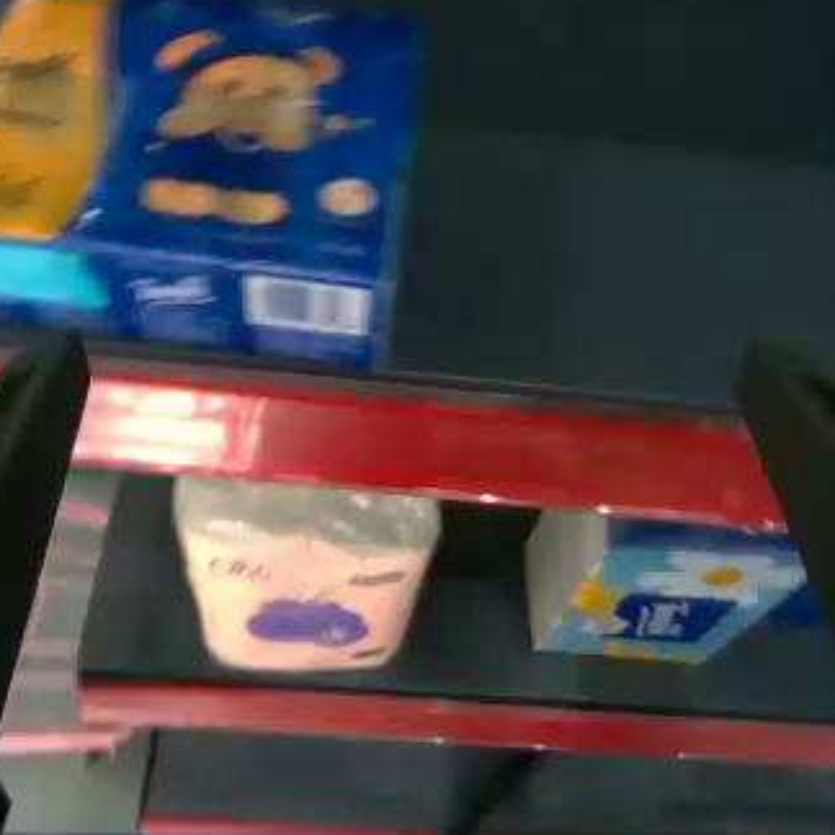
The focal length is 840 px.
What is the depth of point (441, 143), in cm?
38.4
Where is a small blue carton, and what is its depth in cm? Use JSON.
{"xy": [663, 586], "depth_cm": 58.1}
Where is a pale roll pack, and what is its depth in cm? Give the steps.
Pixel: (302, 578)
Edge pixels: (186, 569), (417, 590)
Span in the image = √((417 − 186)² + (590 − 569)²) = 232 px
Actual span ≈ 16.0 cm
Distance = focal length × actual span ÷ span in the image = 840 × 16.0 ÷ 232 = 57.9 cm
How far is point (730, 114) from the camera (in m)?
0.403
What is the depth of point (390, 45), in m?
0.327
